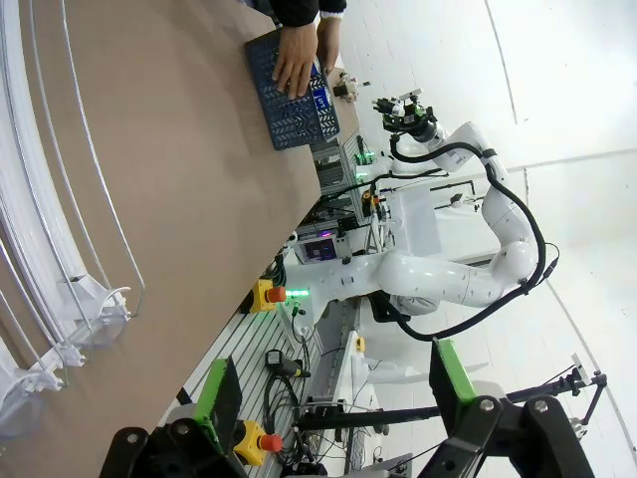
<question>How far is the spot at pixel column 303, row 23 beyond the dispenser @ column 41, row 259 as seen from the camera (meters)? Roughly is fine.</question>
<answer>0.37 meters</answer>
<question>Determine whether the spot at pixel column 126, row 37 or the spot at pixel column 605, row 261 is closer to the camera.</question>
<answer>the spot at pixel column 126, row 37</answer>
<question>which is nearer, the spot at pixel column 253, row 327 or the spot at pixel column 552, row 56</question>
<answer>the spot at pixel column 253, row 327</answer>
